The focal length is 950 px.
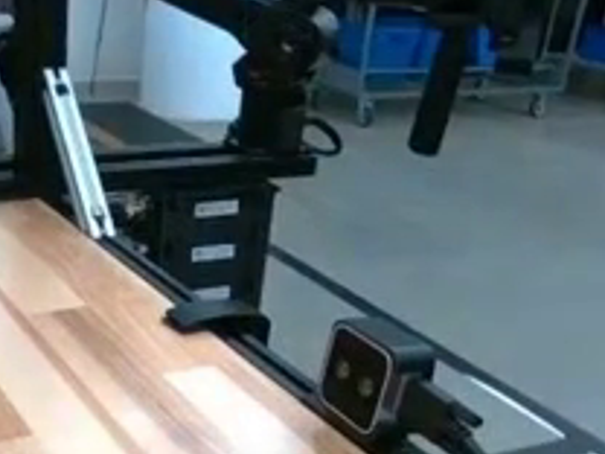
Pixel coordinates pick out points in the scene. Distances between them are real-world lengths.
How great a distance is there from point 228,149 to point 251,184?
0.041 meters

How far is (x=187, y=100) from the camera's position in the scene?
4.905m

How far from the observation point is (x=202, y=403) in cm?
48.9

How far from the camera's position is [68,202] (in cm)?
77.3

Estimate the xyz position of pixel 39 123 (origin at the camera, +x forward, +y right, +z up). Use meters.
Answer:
(0.780, -0.220, 0.087)

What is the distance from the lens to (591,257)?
12.500ft

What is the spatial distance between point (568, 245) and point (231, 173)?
3.177m

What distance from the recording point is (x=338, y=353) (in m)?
0.482

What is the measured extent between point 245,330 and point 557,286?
118.89 inches

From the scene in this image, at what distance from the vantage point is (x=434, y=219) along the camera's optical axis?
159.73 inches

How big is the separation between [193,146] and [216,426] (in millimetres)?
488

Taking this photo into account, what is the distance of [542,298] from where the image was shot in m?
3.364

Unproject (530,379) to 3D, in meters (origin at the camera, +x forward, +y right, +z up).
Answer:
(2.747, 0.613, -0.431)

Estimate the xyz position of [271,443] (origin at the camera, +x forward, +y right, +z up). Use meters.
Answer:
(0.461, -0.015, -0.106)

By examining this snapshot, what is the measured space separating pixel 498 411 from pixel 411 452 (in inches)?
87.17

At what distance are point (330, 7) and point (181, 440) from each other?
0.566m

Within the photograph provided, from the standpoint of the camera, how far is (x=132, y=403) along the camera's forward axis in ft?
1.569

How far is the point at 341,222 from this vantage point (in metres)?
3.899
